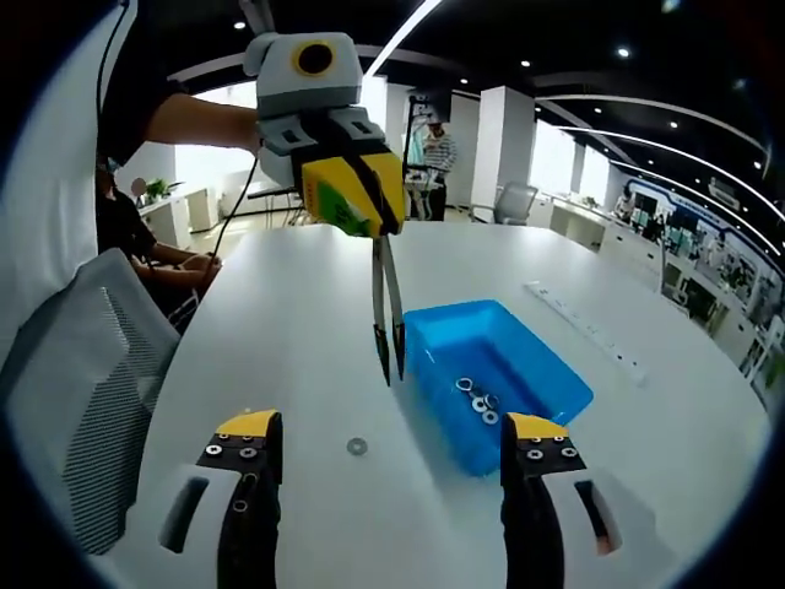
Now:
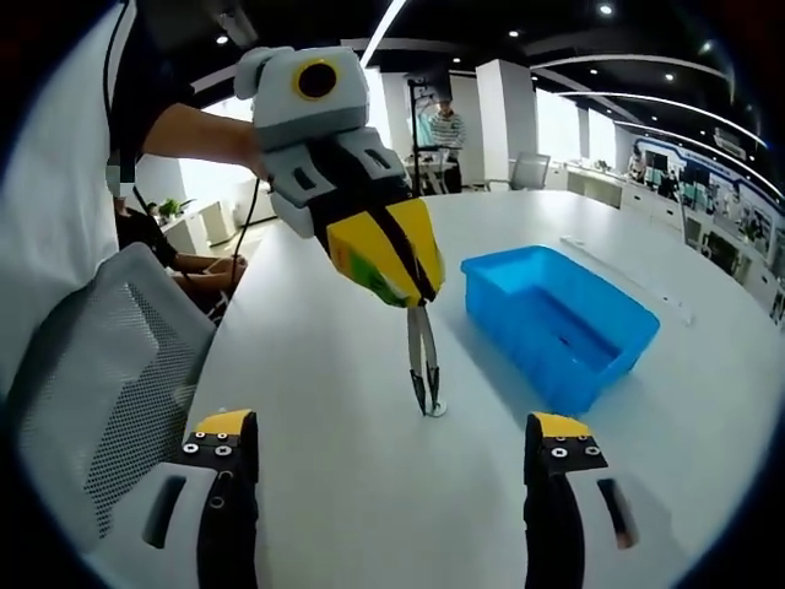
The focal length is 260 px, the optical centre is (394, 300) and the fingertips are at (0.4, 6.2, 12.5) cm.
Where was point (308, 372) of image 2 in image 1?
[259, 387]
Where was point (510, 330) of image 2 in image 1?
[437, 388]
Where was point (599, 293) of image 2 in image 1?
[539, 356]
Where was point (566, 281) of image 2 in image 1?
[510, 339]
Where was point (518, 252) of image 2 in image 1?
[466, 306]
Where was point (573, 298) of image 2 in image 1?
[515, 356]
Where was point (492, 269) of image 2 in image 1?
[434, 322]
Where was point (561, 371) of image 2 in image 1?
[472, 438]
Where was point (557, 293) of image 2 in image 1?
[501, 349]
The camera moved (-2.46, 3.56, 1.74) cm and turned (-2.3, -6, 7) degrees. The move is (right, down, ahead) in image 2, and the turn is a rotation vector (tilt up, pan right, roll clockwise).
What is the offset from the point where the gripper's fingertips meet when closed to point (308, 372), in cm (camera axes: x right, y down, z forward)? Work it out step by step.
Same point in image 1: (259, 387)
Lens distortion: too large to triangulate
Depth by eye ~ 20.6 cm
Right of the camera ~ -7.3 cm
Down from the camera ~ 6.1 cm
Offset = (right, down, depth) - fingertips = (-7.3, 6.1, 20.6) - (0.4, 6.2, 12.5) = (-7.7, -0.1, 8.1) cm
If I closed now, would that point be between the fingertips? no
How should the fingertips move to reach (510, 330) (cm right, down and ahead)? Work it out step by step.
Same point in image 1: (437, 388)
Lens distortion: small
Without the rotation = (437, 388) rotated by (2.3, 6, -7) degrees = (475, 371)
Parallax in y = 371 - 330 = 41 px
Pixels from centre = 371 - 300 = 71 px
Depth = (focal length * move down - pixels from centre * move ahead) / parallax = (260 * 3.56 - 71 * 1.74) / 41 = (925.6 - 123.54) / 41 = 802.06 / 41 = 19.6 cm
Right of the camera ~ 9.5 cm
Down from the camera ~ 2.5 cm
Offset = (right, down, depth) - fingertips = (9.5, 2.5, 19.6) - (0.4, 6.2, 12.5) = (9.1, -3.7, 7.1) cm
If I closed now, would that point be between the fingertips? no
